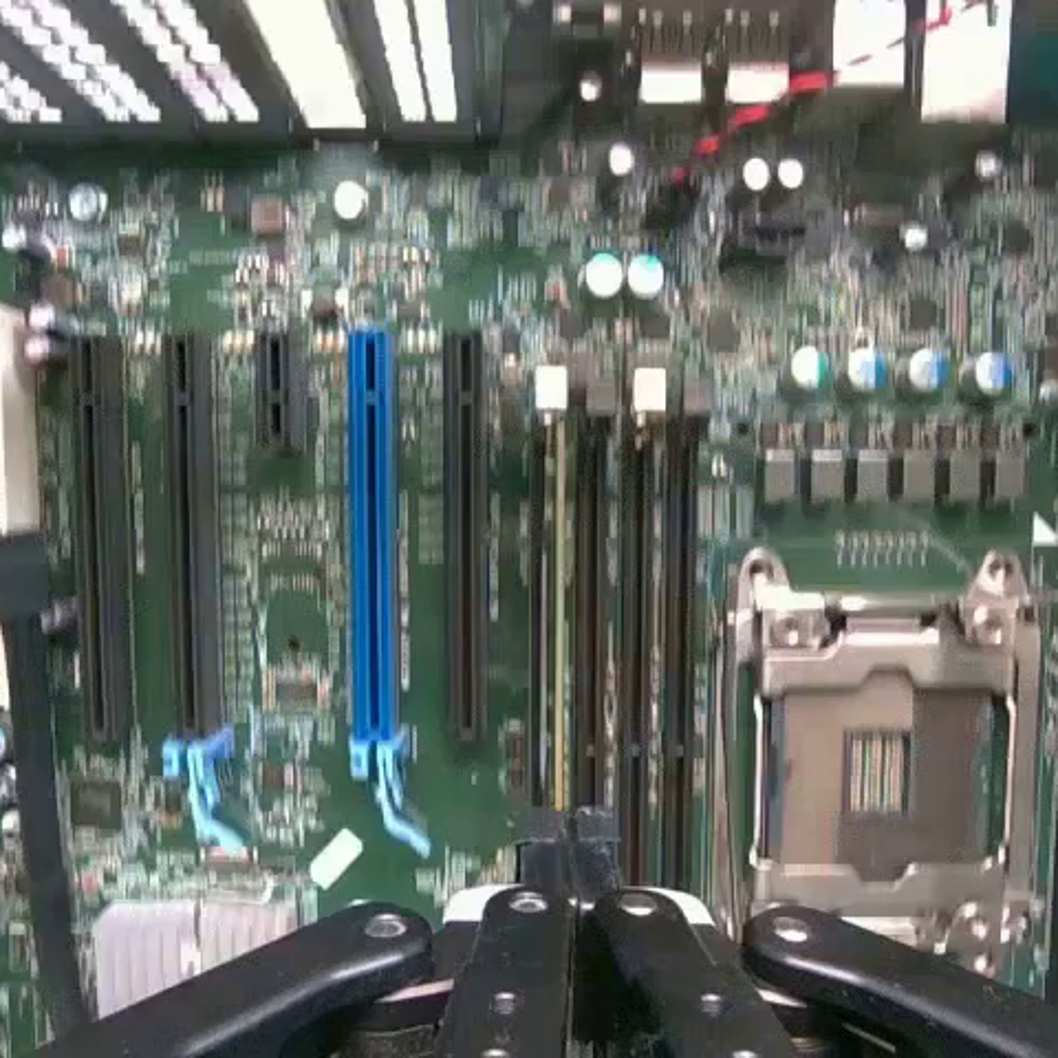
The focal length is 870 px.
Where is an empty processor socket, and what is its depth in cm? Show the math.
Pixel: (876, 752)
Endpoints: (754, 757), (1039, 757)
Apparent span = 1039 − 754 = 285 px
True span ≈ 6.8 cm
Distance = focal length × true span ÷ apparent span = 870 × 6.8 ÷ 285 = 20.8 cm
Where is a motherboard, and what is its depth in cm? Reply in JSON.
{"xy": [311, 574], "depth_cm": 19.8}
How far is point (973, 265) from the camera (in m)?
0.20
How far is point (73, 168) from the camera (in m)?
0.19
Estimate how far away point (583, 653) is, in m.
0.20
